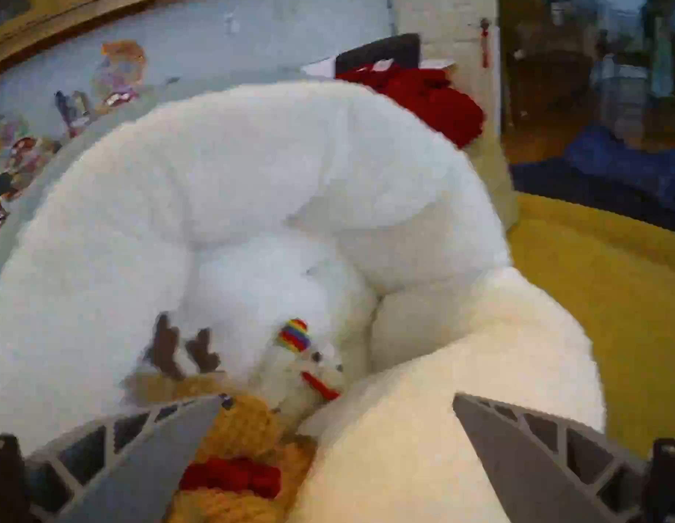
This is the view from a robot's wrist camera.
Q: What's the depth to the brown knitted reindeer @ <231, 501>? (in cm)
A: 15.8 centimetres
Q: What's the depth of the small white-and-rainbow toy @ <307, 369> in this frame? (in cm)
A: 32.6 centimetres
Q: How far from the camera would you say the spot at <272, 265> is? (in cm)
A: 36.6 centimetres
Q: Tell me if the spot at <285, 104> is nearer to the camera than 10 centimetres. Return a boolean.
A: False
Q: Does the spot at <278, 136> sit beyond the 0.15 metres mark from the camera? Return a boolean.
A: True
